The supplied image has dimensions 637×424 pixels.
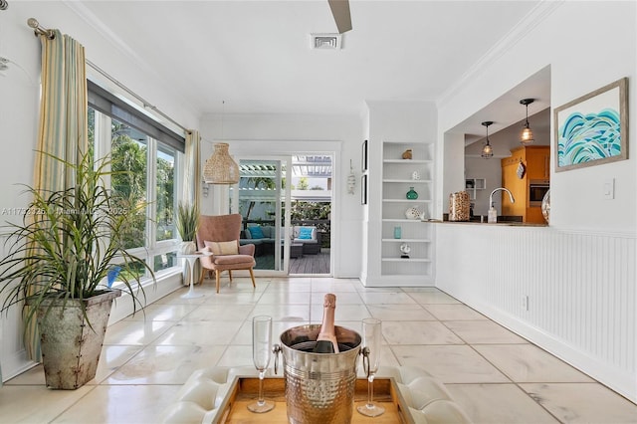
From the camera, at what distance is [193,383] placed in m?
1.20

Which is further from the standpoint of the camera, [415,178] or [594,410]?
[415,178]

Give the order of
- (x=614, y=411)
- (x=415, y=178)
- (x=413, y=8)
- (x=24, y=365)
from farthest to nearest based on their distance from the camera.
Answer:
(x=415, y=178), (x=413, y=8), (x=24, y=365), (x=614, y=411)

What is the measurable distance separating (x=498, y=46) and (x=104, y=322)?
392 cm

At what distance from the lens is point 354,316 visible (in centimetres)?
352

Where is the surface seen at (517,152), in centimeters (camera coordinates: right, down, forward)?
(336, -100, 579)

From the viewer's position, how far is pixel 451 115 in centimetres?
457

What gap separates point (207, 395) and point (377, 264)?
412cm

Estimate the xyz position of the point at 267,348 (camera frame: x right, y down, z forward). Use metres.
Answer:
(-0.16, 0.43, 1.07)

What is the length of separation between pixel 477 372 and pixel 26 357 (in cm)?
294

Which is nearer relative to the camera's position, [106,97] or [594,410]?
[594,410]

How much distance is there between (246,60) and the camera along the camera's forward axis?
12.0ft

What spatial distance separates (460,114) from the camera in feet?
14.1

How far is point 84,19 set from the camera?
110 inches

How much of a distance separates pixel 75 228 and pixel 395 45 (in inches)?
119

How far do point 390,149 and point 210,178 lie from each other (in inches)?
107

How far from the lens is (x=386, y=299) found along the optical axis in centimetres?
427

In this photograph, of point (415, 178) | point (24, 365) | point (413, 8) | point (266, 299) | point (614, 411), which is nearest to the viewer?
point (614, 411)

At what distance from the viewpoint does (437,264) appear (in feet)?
16.4

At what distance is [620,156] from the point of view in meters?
2.02

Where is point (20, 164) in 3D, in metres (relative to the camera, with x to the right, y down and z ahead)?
(-1.89, -0.30, 2.17)

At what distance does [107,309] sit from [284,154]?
4009 mm

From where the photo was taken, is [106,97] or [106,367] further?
[106,97]
